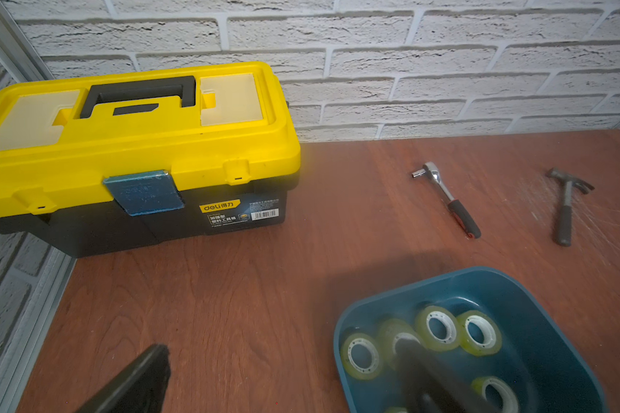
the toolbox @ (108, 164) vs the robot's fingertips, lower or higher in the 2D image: higher
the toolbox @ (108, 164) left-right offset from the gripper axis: left by 18.2 centimetres
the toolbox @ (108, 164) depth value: 25.0 centimetres
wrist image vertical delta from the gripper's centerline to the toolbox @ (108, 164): up by 1.6 centimetres
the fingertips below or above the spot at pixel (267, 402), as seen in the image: above
